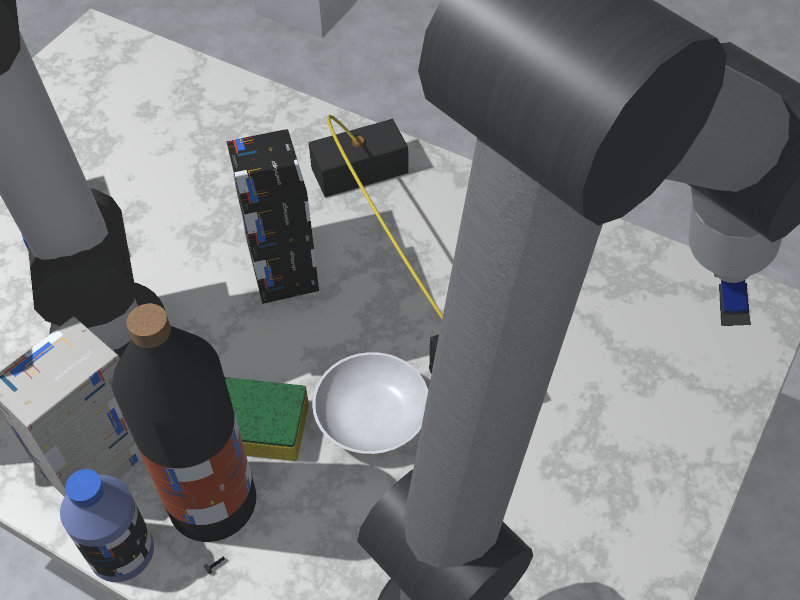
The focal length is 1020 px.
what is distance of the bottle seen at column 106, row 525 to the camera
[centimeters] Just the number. 88.4
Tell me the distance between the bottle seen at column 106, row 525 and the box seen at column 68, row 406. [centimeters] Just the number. 11.0
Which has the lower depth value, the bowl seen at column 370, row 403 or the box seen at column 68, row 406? box
